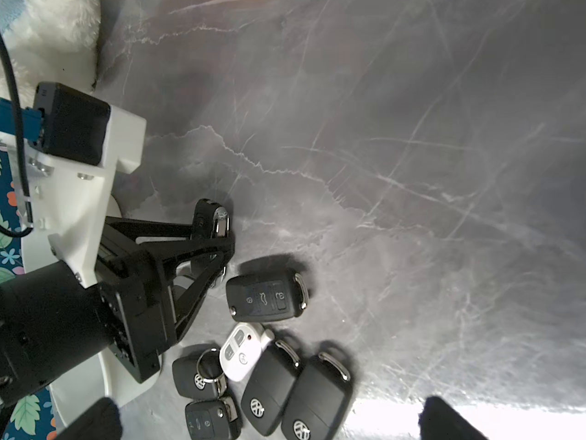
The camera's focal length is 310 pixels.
> Which direction, right or left in the image, do you nudge the small car key at (263, 296) to move it farther from the white plush bear?
right
> If the small car key at (263, 296) and the white plush bear swapped places, on which side of the small car key at (263, 296) would the white plush bear then be in the image, left or right?
right
